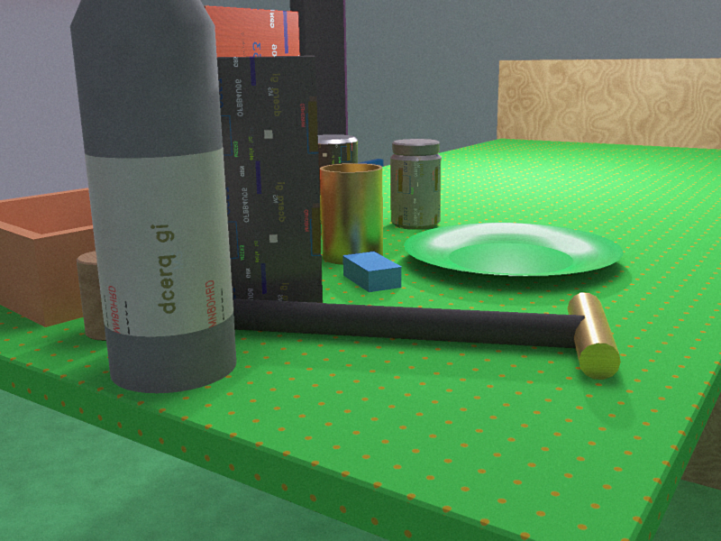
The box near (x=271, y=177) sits 60 cm from the camera.
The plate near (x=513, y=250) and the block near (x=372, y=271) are 21 cm apart.
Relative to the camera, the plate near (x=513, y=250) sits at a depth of 83 cm.
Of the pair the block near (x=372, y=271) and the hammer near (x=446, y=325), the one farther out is the block.
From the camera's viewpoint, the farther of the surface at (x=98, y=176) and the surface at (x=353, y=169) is the surface at (x=353, y=169).
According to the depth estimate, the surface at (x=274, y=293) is 63 cm from the camera.
